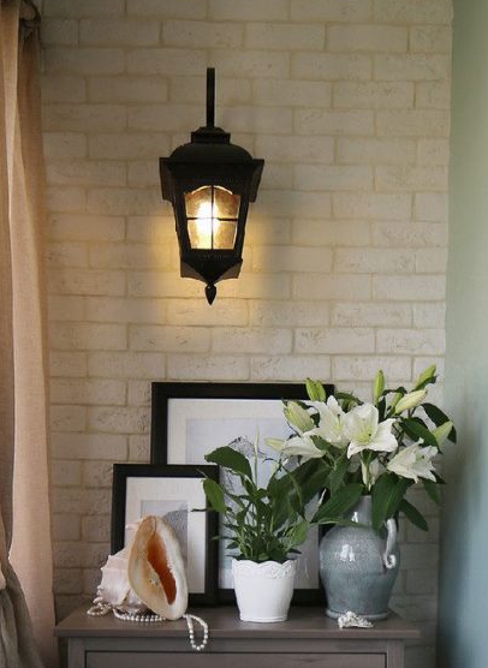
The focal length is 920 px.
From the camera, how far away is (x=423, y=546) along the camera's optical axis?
265cm

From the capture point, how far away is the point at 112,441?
2651 mm

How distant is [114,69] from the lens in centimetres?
274

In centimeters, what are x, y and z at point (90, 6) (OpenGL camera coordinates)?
(-45, 95, -275)

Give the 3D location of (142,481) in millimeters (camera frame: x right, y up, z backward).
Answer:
(-280, -406, -2519)

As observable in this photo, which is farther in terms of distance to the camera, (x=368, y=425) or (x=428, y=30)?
(x=428, y=30)

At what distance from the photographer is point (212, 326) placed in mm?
2683

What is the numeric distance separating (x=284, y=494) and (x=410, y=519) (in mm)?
362

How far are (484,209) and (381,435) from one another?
62 cm

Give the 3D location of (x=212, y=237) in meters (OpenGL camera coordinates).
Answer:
(-0.08, 0.25, -2.39)

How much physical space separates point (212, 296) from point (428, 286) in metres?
0.65

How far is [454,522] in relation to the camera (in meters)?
2.48

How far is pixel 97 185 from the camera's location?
2711mm

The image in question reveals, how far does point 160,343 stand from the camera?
2.68 metres

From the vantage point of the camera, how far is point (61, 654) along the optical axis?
7.82ft

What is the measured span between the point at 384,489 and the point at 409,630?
13.3 inches

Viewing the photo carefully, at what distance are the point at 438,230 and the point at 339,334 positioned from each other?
42cm

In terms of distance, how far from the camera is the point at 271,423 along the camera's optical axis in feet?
8.63

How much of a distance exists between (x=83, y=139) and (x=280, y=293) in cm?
73

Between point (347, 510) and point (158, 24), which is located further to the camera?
point (158, 24)

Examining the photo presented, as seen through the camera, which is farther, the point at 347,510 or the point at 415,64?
the point at 415,64
